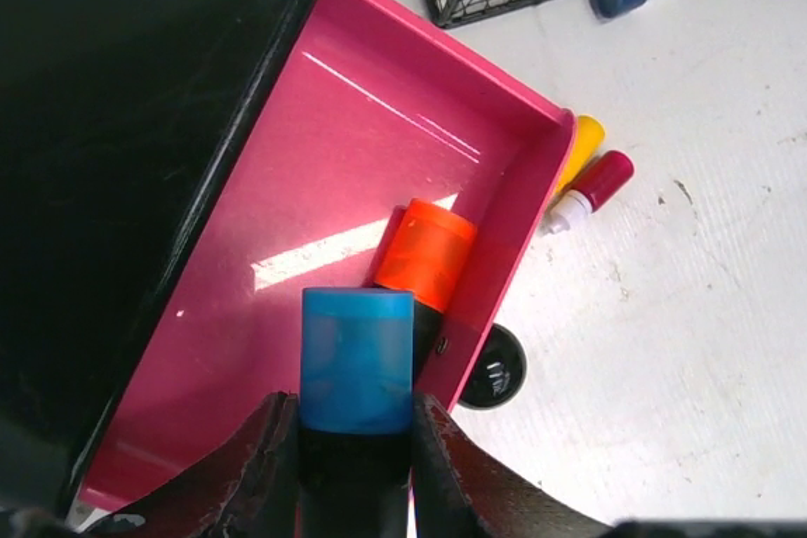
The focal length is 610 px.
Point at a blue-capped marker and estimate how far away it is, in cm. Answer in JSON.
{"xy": [357, 358], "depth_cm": 13.1}
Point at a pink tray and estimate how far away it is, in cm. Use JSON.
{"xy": [323, 187], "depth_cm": 20.8}
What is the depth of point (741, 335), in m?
0.372
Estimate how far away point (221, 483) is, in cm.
8.8
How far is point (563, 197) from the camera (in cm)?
34.9
